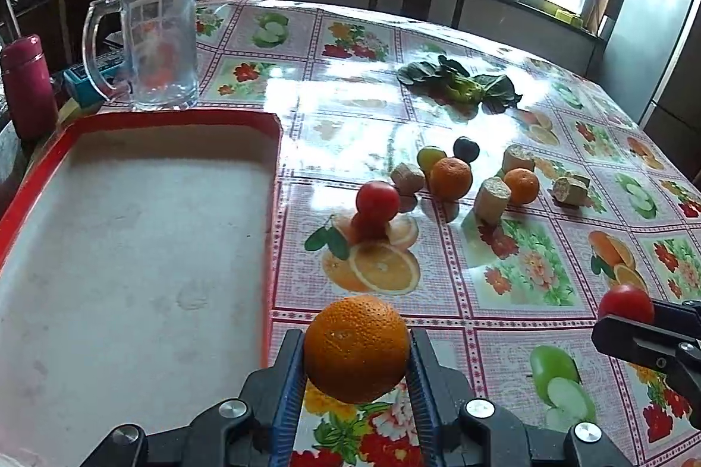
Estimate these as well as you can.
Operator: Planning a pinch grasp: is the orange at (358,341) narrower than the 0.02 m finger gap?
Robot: No.
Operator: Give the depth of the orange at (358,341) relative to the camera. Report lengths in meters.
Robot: 0.103
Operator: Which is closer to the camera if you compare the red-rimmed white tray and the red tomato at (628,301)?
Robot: red tomato
